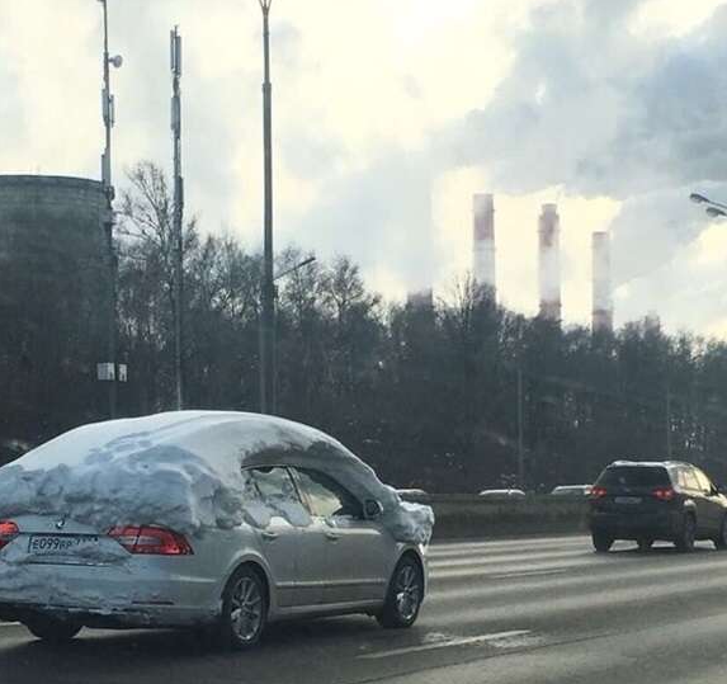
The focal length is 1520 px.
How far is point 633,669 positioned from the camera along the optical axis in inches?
419

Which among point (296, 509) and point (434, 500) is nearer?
point (296, 509)

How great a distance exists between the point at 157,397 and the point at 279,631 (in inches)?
2524

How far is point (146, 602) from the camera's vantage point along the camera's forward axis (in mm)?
10420

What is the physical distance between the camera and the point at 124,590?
411 inches

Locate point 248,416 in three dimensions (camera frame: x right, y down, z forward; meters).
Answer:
(-0.92, 0.59, 12.02)

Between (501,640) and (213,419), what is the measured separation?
2.94m

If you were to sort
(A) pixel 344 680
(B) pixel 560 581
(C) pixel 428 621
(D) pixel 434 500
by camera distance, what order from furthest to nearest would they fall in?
(D) pixel 434 500 > (B) pixel 560 581 > (C) pixel 428 621 > (A) pixel 344 680

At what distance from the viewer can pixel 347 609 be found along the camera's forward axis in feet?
40.8

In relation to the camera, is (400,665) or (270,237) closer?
(400,665)

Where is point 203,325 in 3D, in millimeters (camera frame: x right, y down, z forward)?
(-8397, -866, 79668)

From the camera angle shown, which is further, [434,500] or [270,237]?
[434,500]

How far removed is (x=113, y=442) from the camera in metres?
11.2

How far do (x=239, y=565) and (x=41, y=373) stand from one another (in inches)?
2444

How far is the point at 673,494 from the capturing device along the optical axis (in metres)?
27.2

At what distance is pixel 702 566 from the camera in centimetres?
2253

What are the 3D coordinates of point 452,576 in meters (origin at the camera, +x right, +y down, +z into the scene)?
(1.15, 3.04, 19.61)

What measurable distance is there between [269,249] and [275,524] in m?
17.9

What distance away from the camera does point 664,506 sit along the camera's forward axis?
2723 cm

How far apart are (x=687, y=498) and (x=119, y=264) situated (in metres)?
47.8

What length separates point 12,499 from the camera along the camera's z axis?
10968 mm

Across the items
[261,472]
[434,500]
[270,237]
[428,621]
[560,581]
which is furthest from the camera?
[434,500]

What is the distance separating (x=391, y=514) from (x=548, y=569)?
8972mm
